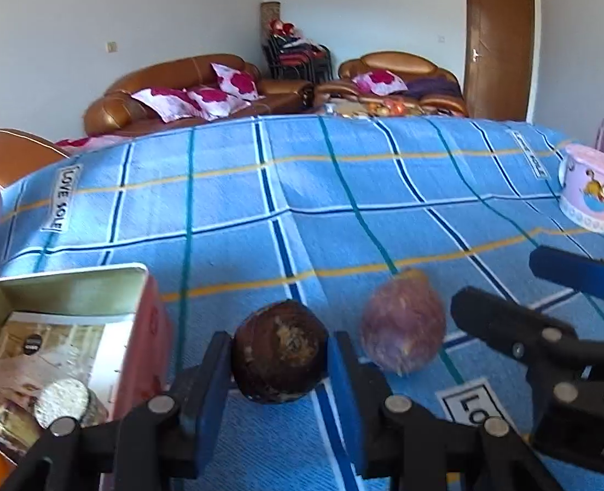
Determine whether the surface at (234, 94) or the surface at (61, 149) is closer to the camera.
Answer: The surface at (61, 149)
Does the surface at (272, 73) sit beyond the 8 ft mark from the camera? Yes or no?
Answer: Yes
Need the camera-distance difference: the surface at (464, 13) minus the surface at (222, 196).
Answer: Approximately 8.6 ft
